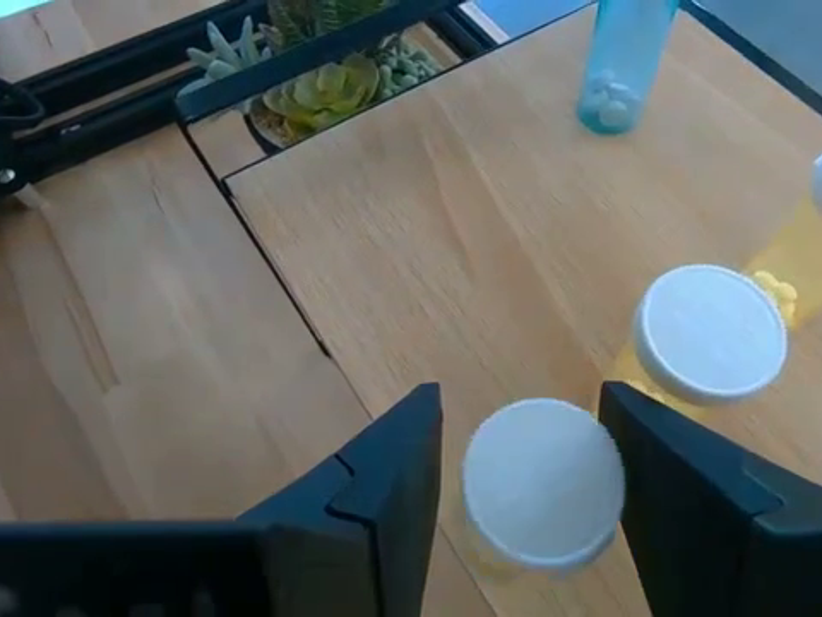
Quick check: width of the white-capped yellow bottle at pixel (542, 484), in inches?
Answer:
1.0 in.
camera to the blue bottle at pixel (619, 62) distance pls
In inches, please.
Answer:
7.0 in.
